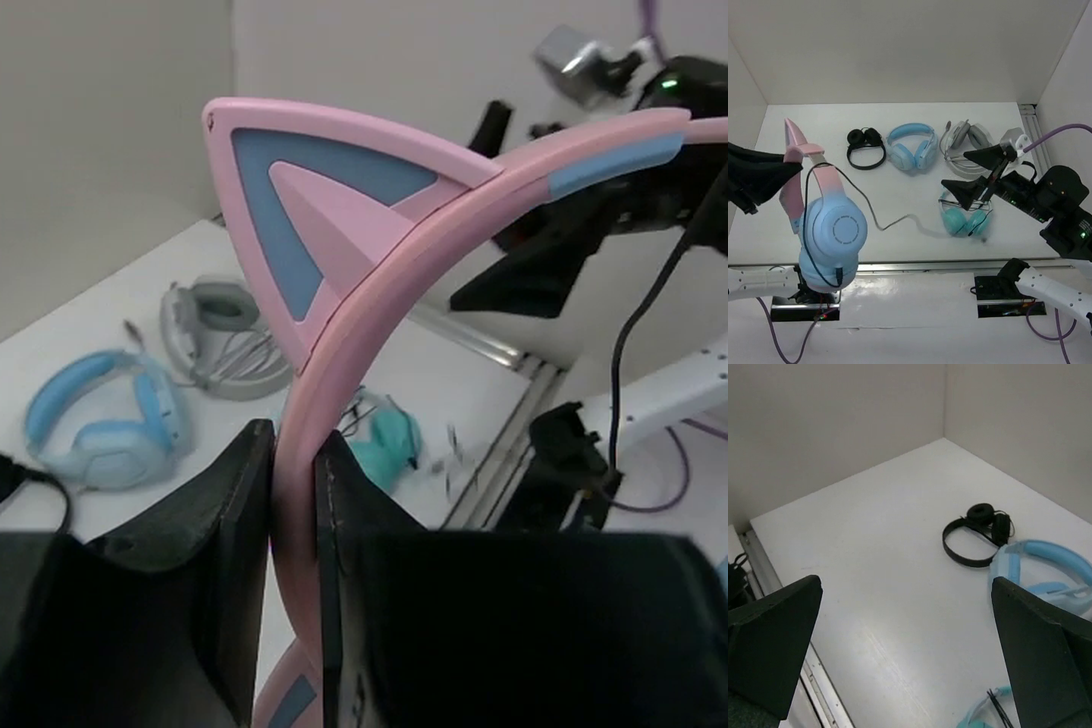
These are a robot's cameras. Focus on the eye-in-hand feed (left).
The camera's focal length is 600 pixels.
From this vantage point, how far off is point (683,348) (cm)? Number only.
89

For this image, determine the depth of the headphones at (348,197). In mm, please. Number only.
109

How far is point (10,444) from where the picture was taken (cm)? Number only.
75

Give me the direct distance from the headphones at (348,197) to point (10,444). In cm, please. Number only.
81

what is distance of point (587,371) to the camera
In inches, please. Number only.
38

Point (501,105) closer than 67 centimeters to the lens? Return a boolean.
True

